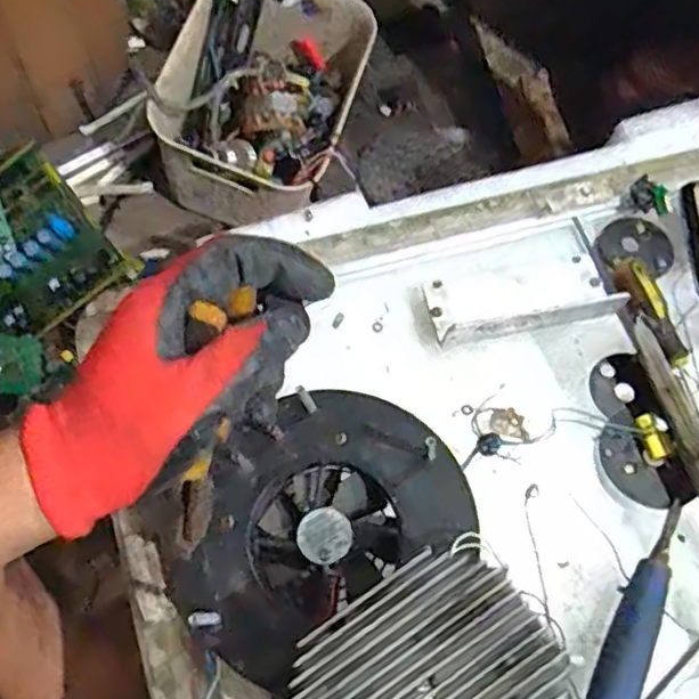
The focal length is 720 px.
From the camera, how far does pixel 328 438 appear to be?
16.95 inches

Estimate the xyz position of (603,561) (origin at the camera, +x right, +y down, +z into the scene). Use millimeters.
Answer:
(160, 134, 452)

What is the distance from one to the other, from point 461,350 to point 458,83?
707 millimetres

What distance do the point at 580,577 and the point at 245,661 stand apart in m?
0.21

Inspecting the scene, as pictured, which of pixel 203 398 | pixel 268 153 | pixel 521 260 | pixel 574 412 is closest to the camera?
pixel 203 398

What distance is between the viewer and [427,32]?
111.4cm

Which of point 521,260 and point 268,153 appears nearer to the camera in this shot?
point 521,260

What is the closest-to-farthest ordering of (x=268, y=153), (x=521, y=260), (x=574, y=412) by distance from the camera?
1. (x=574, y=412)
2. (x=521, y=260)
3. (x=268, y=153)

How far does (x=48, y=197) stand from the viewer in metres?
0.83

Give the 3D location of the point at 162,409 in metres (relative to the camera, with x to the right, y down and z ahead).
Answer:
(-0.075, 0.024, 0.287)

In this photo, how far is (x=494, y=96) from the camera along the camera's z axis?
1083 millimetres

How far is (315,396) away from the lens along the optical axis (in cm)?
43.8

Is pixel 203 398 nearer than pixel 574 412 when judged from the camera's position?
Yes

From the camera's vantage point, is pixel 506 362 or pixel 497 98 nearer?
pixel 506 362

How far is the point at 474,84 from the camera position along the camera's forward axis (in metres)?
1.09

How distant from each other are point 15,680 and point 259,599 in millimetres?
246

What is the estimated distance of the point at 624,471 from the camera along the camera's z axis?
481 mm

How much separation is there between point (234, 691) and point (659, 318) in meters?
0.37

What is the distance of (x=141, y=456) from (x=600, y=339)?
1.158ft

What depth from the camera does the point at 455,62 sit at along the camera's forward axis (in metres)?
1.10

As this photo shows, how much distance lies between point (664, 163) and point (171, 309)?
1.522 feet

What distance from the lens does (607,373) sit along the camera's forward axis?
51.5 centimetres

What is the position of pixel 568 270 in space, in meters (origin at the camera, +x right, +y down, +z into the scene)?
(0.164, -0.058, 0.553)
